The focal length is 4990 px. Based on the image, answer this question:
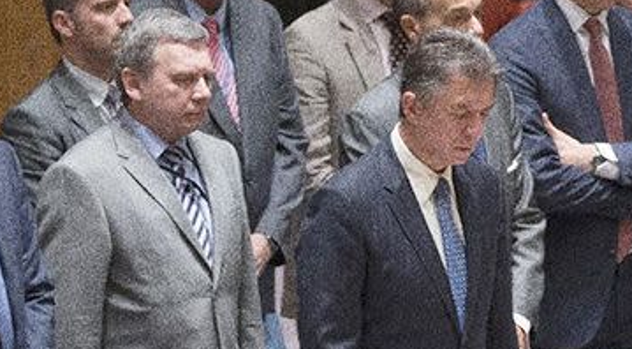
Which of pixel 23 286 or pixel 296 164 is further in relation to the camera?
pixel 296 164

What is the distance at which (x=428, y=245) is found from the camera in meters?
9.93

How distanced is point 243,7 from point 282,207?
1.73 feet

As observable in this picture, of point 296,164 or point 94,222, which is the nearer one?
point 94,222

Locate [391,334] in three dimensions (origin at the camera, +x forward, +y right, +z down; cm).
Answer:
(992, 15, 32)

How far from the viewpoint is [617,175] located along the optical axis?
12.0m

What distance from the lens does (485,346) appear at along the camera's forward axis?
10143 mm

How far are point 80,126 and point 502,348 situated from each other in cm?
140

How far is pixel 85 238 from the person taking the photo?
1024cm

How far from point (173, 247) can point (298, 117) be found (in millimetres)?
2145

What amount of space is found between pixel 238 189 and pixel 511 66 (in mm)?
1585

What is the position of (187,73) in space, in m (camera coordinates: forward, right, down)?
(10.40, -0.27, -0.21)

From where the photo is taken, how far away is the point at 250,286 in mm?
10734

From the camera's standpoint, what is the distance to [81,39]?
37.8 feet

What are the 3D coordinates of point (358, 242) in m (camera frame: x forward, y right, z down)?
(9.81, 0.08, 0.13)

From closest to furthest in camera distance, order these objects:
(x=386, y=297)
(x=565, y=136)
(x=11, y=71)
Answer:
(x=386, y=297)
(x=565, y=136)
(x=11, y=71)

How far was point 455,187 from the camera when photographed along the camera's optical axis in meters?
10.1

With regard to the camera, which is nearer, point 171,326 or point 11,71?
point 171,326

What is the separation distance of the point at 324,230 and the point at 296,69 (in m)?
3.01

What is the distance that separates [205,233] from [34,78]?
751 cm

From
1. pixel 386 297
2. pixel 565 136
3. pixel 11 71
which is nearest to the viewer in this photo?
pixel 386 297

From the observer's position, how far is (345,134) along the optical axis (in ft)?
36.8

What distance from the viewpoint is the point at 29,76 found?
17965 mm
